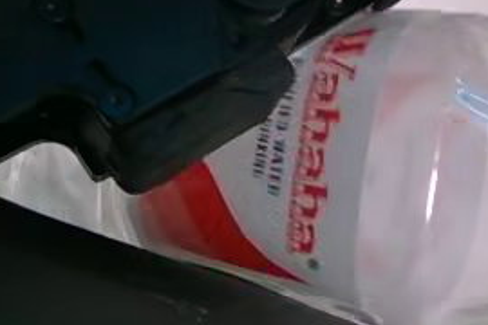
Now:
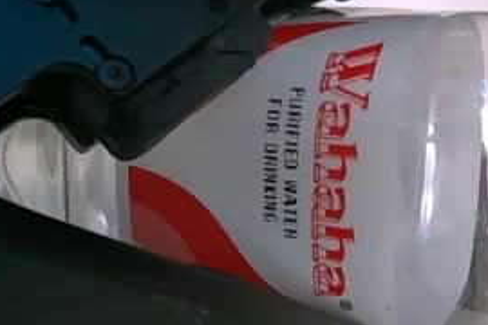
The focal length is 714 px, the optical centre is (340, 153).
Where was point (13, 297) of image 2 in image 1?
on the gripper
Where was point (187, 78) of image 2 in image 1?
on the gripper
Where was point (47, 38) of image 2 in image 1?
on the gripper
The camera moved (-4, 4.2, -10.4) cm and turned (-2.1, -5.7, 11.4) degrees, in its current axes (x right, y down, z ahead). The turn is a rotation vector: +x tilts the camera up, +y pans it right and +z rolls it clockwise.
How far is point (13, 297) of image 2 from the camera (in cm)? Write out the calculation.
In image 1: it moves with the camera, so can't triangulate
Estimated depth ≈ 5.6 cm
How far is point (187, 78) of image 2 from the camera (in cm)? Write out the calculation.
In image 1: it moves with the camera, so can't triangulate
Estimated depth ≈ 8.1 cm
